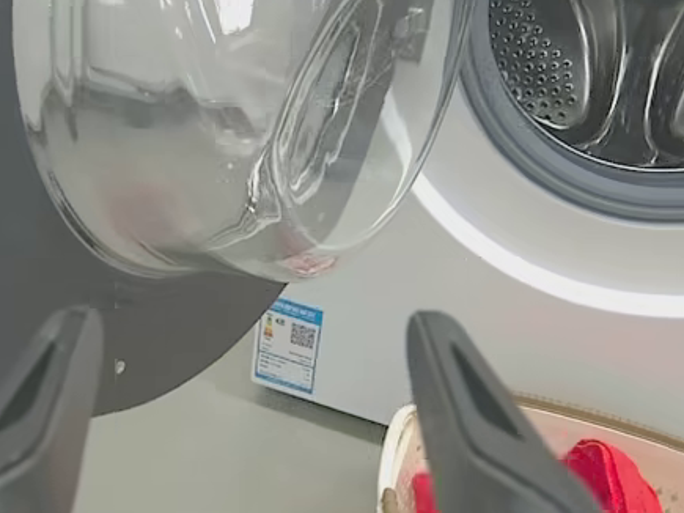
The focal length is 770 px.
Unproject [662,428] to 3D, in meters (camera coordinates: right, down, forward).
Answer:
(0.275, 0.149, 0.688)

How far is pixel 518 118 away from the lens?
2.114 feet

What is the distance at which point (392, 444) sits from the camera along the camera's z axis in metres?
0.556

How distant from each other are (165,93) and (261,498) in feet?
1.559

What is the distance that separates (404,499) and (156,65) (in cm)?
36.8

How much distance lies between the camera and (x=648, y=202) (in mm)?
630

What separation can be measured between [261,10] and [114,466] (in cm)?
48.7

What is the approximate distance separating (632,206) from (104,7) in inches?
19.06

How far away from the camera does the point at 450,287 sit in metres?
0.701

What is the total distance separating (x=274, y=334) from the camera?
781 mm

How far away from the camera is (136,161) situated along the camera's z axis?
0.300 m

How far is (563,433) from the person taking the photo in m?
0.661

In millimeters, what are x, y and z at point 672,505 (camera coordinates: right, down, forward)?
(265, 202, 644)

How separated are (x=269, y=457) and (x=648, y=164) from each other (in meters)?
0.416

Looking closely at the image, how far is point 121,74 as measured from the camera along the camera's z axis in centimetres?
28.1

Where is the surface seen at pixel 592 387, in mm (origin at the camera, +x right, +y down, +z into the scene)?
(216, 114, 691)

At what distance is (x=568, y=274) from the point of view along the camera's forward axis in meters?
0.667
